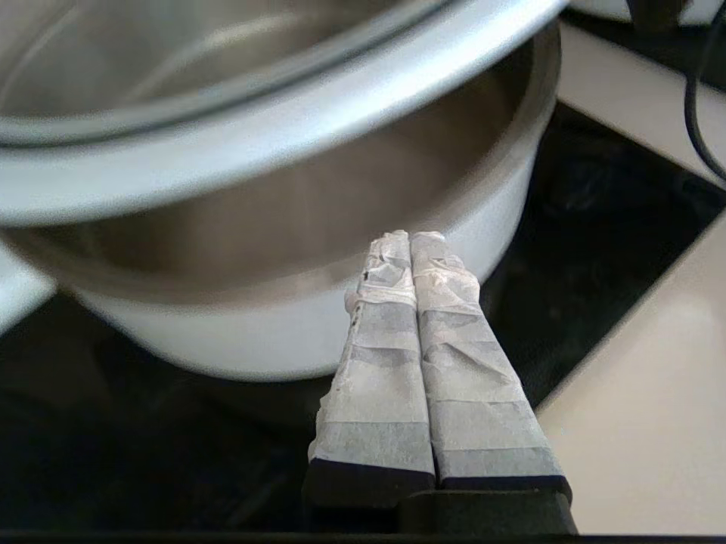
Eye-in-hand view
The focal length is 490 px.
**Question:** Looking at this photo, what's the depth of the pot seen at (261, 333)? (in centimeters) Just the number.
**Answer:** 22.7

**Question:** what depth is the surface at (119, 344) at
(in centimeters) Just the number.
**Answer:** 31.2

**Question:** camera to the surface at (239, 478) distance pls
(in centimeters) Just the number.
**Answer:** 26.2

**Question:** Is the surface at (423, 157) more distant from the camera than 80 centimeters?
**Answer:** No.

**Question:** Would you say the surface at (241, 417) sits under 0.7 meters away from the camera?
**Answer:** Yes.

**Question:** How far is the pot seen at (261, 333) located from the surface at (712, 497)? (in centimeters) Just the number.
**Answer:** 23.2

